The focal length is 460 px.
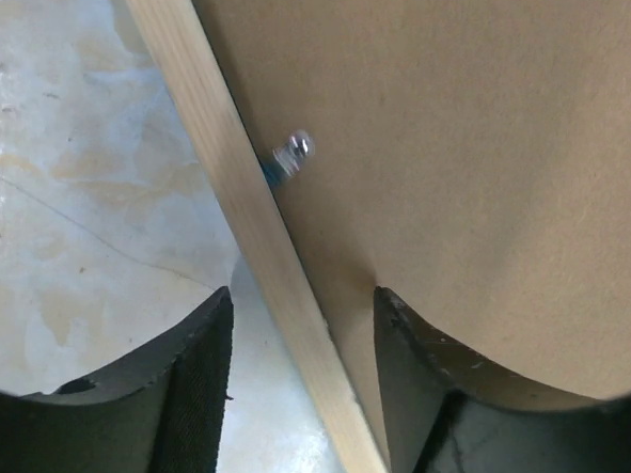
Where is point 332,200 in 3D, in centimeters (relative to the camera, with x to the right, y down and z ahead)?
(0.5, -1.2, 15.1)

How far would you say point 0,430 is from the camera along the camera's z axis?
0.123ft

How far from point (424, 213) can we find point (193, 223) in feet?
0.251

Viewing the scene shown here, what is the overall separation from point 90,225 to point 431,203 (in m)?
0.110

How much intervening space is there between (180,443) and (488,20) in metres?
0.142

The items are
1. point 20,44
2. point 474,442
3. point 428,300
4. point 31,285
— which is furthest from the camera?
point 428,300

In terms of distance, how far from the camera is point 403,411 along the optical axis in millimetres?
103

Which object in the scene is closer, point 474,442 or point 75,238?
point 474,442

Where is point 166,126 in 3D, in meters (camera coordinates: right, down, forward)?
(-0.044, -0.032, 0.134)

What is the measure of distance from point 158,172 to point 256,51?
0.150 ft

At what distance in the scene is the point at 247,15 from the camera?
129 millimetres

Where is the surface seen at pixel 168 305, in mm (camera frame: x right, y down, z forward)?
(-49, 23, 151)

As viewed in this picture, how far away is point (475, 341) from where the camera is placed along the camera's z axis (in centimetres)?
17.9

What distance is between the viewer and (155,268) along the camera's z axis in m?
0.147

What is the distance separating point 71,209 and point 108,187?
1.3 cm

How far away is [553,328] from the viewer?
185 millimetres

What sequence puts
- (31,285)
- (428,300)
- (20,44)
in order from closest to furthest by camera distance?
(20,44) < (31,285) < (428,300)

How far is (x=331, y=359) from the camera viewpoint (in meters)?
0.164

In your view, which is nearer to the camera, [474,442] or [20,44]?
[474,442]

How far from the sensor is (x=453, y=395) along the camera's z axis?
0.231 ft

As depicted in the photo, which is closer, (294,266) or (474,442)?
(474,442)

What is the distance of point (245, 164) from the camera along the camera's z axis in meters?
0.138

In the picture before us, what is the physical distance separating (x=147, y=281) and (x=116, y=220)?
22 mm
